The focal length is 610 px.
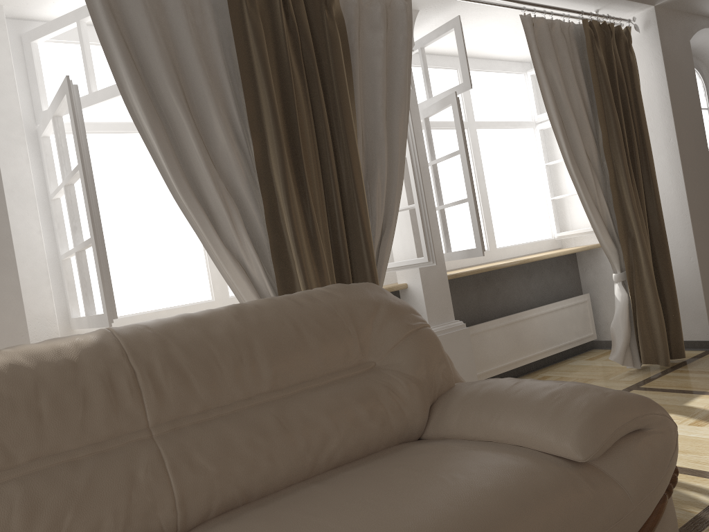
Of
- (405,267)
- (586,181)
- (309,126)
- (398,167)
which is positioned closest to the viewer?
(309,126)

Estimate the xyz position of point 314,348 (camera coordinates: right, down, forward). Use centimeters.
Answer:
(-11, 22, 164)

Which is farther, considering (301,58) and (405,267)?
(405,267)

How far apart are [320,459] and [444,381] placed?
472mm

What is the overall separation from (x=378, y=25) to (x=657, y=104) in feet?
7.53

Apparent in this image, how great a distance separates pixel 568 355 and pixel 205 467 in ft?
12.5

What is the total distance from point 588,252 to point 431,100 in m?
1.89

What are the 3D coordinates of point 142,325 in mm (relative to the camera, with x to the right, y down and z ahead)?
(-536, 150, 1555)

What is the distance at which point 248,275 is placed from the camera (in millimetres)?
2407

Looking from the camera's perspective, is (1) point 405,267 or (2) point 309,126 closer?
(2) point 309,126

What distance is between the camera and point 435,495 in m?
1.20

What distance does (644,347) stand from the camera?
3.76 m

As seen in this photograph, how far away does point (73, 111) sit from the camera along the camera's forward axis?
2197mm

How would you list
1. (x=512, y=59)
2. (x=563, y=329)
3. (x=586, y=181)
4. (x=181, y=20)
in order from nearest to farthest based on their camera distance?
1. (x=181, y=20)
2. (x=586, y=181)
3. (x=563, y=329)
4. (x=512, y=59)

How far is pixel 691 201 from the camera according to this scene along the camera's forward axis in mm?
4075

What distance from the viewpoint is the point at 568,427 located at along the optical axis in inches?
53.5

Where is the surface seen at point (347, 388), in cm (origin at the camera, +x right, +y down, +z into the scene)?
(-2, 32, 160)

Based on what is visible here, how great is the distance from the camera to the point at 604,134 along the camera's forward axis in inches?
148

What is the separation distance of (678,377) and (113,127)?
3.34m

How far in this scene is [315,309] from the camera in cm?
174

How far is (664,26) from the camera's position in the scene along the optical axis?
13.4 feet

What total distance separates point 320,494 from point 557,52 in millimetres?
3257

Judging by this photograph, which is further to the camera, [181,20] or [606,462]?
[181,20]
